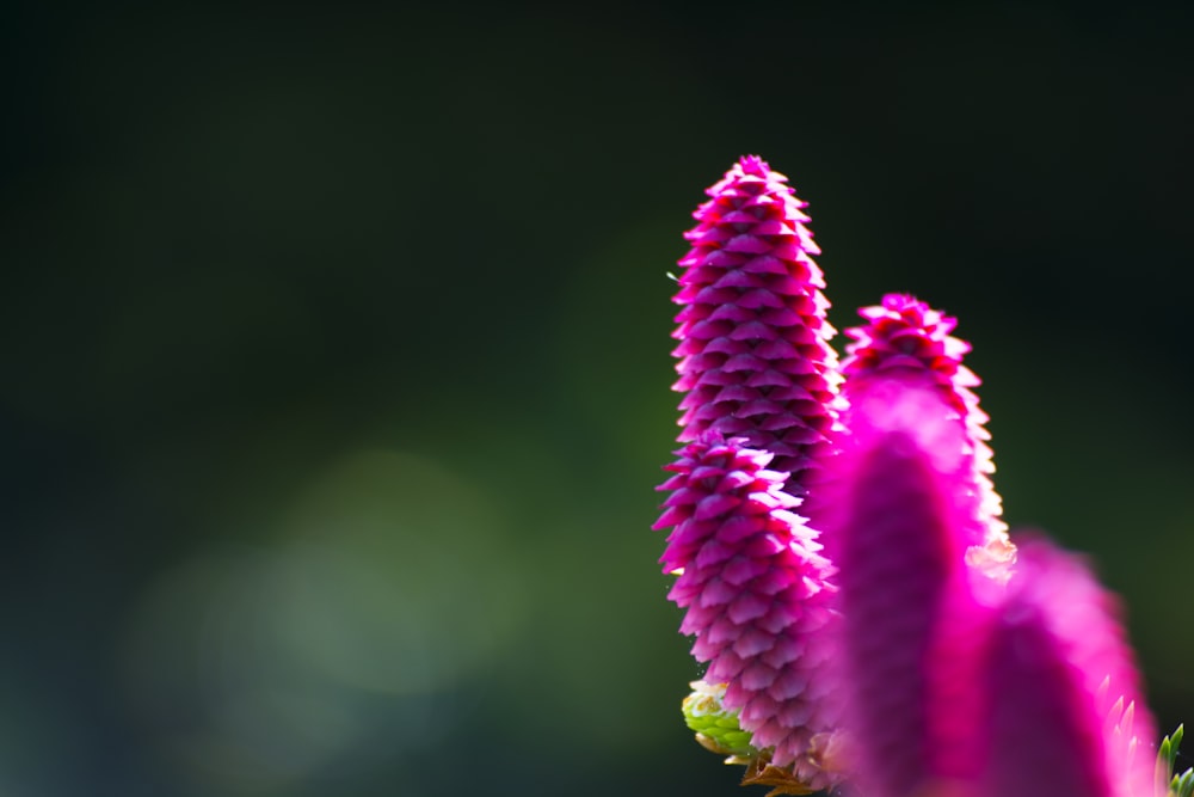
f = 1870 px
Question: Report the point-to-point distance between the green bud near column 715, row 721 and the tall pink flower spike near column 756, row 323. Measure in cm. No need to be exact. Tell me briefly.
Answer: About 5 cm.

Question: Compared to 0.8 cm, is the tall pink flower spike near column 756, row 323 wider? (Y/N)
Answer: Y

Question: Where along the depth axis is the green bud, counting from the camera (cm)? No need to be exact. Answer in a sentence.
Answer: I'd say 23 cm.

